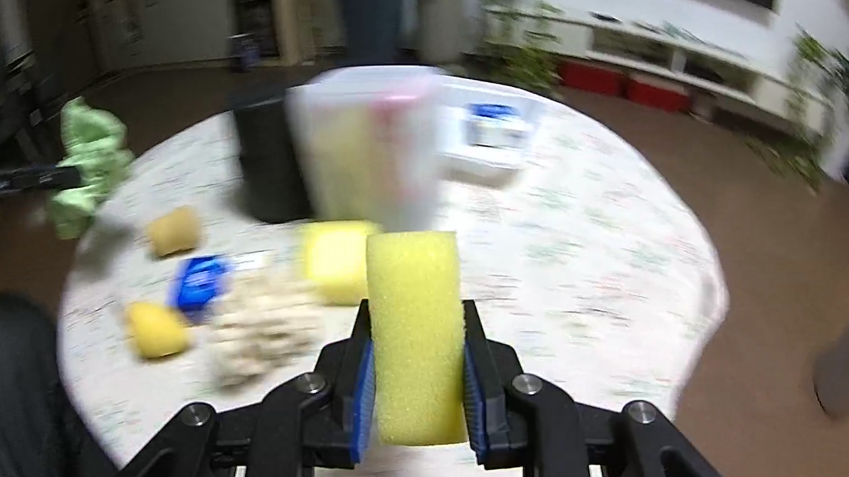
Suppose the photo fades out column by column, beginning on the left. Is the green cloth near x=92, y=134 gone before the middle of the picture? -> Yes.
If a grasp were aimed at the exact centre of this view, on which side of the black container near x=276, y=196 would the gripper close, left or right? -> Right.
